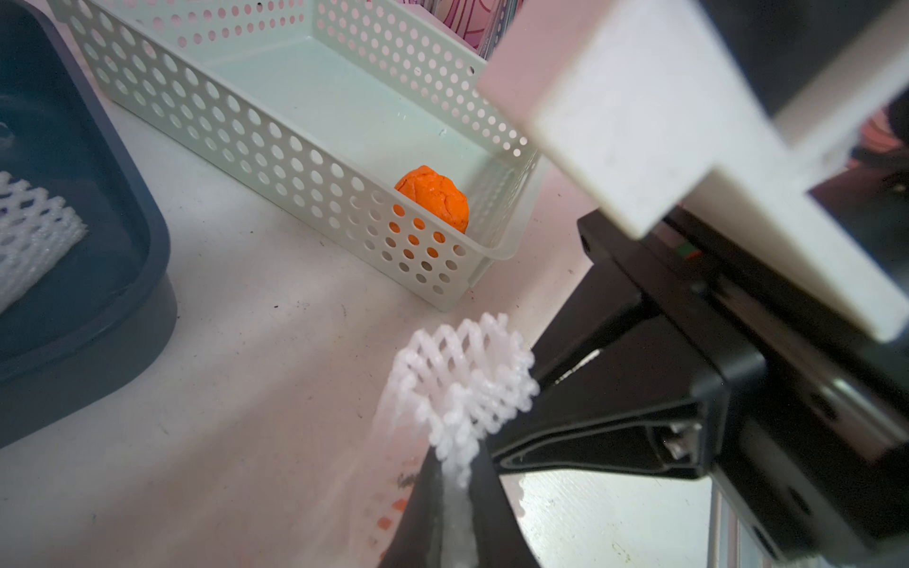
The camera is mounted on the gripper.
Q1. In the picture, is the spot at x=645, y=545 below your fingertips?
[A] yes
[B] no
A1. [A] yes

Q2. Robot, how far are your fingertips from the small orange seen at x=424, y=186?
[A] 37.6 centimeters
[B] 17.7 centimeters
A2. [B] 17.7 centimeters

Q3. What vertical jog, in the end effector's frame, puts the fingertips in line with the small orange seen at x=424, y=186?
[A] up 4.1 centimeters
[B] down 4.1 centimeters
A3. [A] up 4.1 centimeters

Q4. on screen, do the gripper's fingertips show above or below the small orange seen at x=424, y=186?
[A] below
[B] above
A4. [A] below

